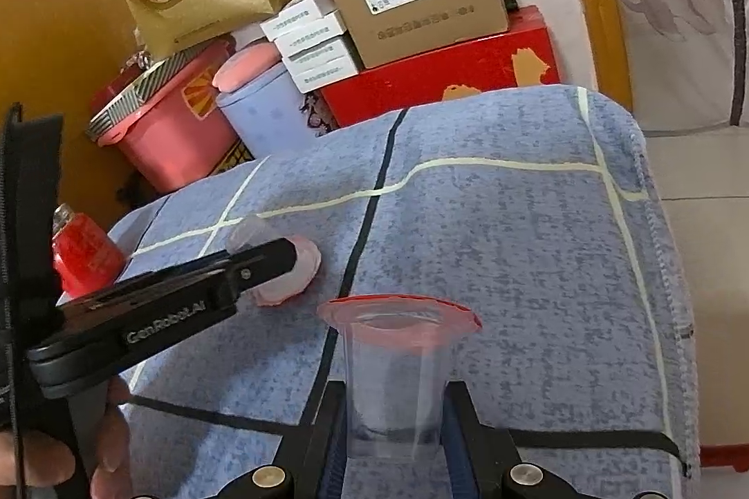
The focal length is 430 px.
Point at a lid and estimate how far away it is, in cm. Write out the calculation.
Location: (404, 322)
Opposite edges: (397, 349), (401, 294)
Span in the image = √((401 - 397)² + (349 - 294)²) = 55 px
Real span ≈ 1.4 cm
Distance = focal length × real span / span in the image = 430 × 1.4 / 55 = 10.9 cm
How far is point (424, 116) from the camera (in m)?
0.326
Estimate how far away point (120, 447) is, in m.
0.147
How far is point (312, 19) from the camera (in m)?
0.560
